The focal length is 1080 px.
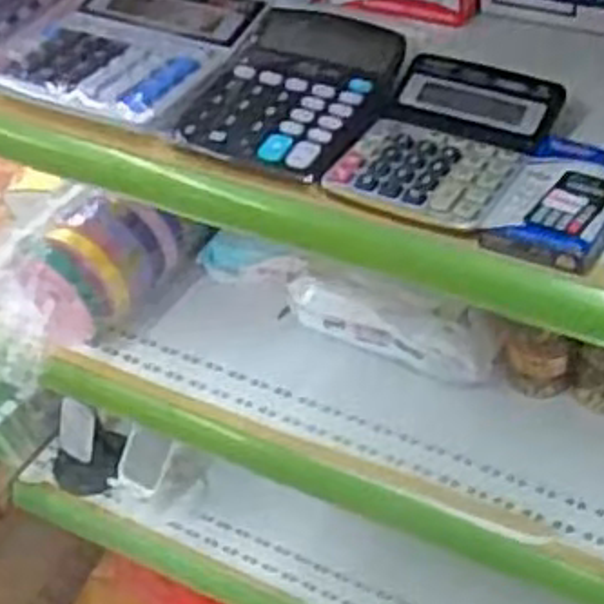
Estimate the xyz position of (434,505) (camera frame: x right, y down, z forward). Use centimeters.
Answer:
(10.3, 15.8, 82.8)

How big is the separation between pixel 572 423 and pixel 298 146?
0.333 meters

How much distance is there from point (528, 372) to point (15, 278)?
460 mm

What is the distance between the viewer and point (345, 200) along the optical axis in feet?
2.212

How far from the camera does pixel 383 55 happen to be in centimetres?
73.0

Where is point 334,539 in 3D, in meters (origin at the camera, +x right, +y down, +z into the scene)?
(0.034, 0.245, 1.104)

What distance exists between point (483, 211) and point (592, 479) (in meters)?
0.289

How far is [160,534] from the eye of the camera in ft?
3.839

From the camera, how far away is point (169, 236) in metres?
1.019

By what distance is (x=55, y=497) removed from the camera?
123.0 centimetres

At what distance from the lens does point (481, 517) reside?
0.811 m

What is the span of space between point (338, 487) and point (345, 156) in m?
0.306

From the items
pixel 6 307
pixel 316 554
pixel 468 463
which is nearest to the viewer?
pixel 468 463

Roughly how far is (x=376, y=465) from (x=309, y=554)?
27.4cm

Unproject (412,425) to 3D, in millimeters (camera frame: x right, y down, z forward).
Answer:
(92, 103, 893)

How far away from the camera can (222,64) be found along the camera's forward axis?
2.509 ft

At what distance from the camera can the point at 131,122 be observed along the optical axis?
29.63 inches

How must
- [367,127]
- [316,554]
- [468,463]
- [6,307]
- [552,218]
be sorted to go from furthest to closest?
1. [316,554]
2. [6,307]
3. [468,463]
4. [367,127]
5. [552,218]

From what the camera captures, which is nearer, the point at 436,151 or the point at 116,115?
the point at 436,151

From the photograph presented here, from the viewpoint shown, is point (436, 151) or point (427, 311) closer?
point (436, 151)

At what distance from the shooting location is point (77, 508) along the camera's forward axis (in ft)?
4.005

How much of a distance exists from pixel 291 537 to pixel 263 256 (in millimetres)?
316

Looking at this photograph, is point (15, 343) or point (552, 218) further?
point (15, 343)
